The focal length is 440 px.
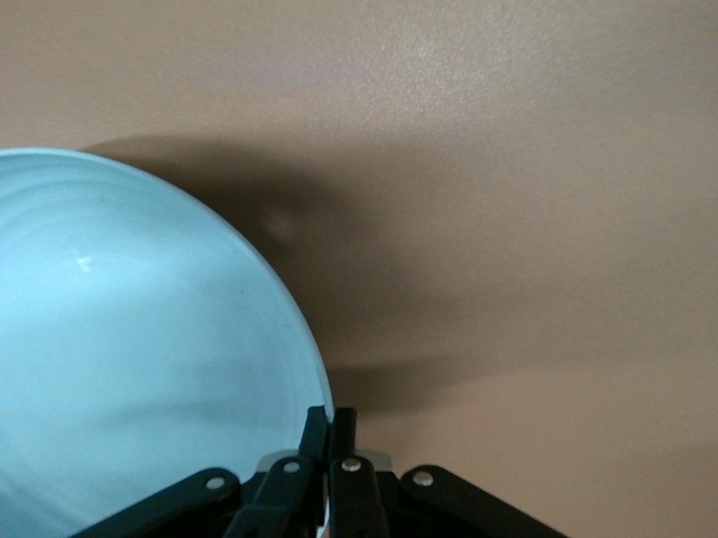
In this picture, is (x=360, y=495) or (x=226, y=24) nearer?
(x=360, y=495)

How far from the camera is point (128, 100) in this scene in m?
0.162

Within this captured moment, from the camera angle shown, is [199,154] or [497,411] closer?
[199,154]

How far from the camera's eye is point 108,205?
16.7cm

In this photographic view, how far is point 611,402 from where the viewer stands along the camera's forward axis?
0.648 feet

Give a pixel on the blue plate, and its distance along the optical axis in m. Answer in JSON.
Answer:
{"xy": [136, 360], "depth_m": 0.193}

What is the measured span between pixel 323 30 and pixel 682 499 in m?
0.269

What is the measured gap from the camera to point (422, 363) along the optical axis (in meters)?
0.194

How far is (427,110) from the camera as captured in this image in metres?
0.161

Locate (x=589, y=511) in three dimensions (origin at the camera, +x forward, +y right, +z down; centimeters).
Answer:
(21.7, 11.5, 12.2)

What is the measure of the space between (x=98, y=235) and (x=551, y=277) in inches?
7.33

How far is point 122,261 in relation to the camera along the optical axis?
179 millimetres

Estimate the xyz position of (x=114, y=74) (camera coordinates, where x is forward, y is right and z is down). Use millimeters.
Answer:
(160, -92, -73)

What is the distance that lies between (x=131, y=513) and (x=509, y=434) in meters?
0.163

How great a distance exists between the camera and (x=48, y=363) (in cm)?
19.4

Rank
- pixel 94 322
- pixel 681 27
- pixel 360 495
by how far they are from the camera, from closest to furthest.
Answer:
pixel 360 495 < pixel 681 27 < pixel 94 322

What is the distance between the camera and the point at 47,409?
0.655 feet

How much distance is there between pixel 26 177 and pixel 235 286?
0.276 ft
